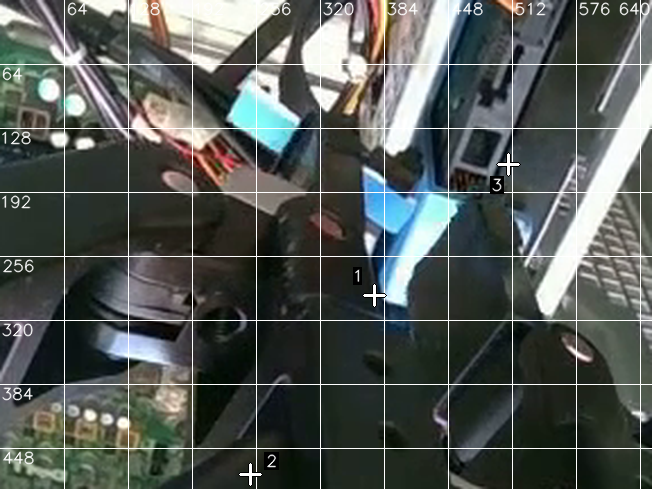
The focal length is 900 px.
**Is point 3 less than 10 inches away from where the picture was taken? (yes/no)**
Yes.

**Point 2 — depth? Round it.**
Estimated at 3 inches.

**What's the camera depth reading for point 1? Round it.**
About 4 inches.

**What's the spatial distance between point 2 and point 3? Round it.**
Close to 4 inches.

